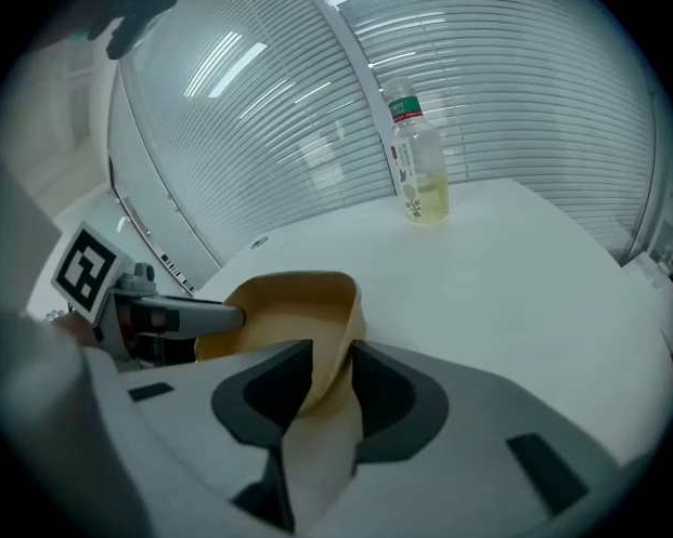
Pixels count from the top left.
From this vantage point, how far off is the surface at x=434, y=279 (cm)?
15.3 cm.
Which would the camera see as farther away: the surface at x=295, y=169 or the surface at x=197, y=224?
The surface at x=197, y=224.
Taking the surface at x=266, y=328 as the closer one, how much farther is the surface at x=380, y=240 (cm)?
7.7 cm.
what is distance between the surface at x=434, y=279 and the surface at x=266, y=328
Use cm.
18.3 cm.
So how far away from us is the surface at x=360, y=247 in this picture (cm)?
24.9 cm.
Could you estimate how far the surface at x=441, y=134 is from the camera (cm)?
26.0 cm.
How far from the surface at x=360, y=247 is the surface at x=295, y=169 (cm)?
34.7 cm.
